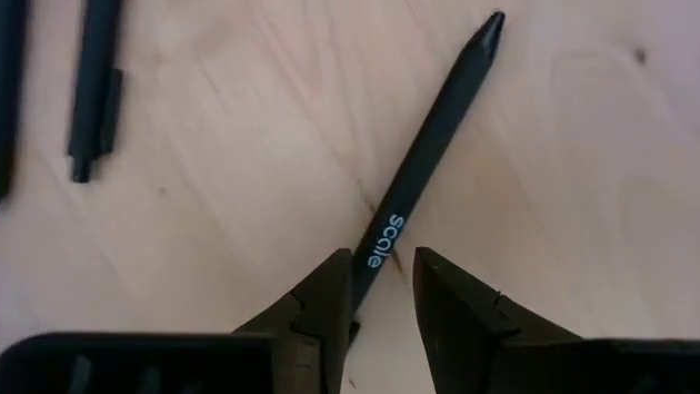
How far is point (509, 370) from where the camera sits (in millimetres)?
54

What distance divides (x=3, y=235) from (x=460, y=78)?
0.617 ft

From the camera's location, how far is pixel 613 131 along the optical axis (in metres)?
0.103

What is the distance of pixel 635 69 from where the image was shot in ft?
0.330

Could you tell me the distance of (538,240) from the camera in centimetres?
11.0

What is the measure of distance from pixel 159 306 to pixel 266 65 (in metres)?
0.099

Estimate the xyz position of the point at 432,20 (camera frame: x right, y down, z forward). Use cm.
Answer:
(2.5, -5.3, 10.9)

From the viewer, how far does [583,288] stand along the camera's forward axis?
0.109m

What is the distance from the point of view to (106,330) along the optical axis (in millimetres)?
144

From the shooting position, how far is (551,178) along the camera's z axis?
107 millimetres

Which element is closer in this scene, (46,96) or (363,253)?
(363,253)

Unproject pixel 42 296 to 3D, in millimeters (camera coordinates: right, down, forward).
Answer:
(-128, 41, 148)

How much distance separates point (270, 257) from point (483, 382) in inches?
3.30

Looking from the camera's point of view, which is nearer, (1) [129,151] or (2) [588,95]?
(2) [588,95]

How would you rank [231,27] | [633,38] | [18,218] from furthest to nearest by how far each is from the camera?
[18,218]
[231,27]
[633,38]

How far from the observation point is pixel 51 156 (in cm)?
14.0

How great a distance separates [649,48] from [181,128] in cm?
14.7

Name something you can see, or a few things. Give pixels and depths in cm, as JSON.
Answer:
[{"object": "black pen", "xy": [371, 256], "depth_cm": 11.4}]
